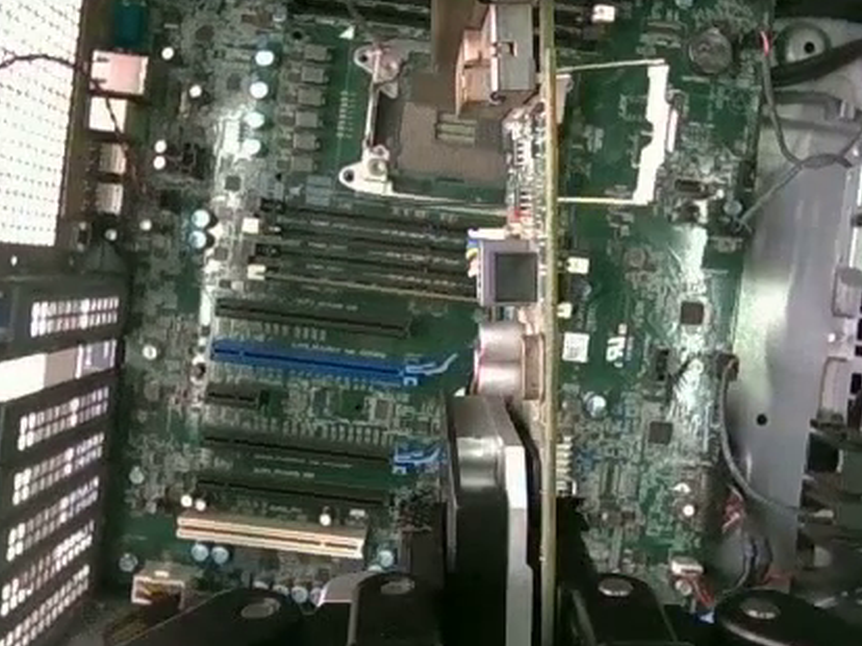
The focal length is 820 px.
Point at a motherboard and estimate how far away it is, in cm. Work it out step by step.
Location: (311, 201)
Edges: (109, 247), (732, 307)
Apparent span = √((732 − 109)² + (307 − 247)²) = 626 px
Actual span ≈ 29.5 cm
Distance from the camera = focal length × actual span ÷ apparent span = 820 × 29.5 ÷ 626 = 38.6 cm
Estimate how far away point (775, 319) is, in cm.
40.0
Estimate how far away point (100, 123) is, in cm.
35.4
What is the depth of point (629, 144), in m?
0.388
